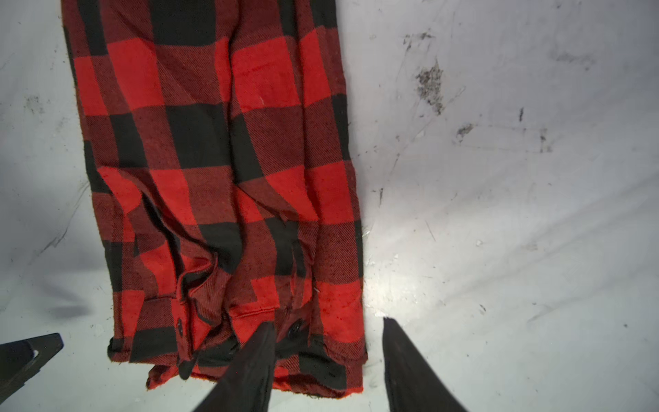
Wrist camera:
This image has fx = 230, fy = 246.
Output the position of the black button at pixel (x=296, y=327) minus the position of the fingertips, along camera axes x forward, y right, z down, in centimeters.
[7.1, -2.0, 3.4]
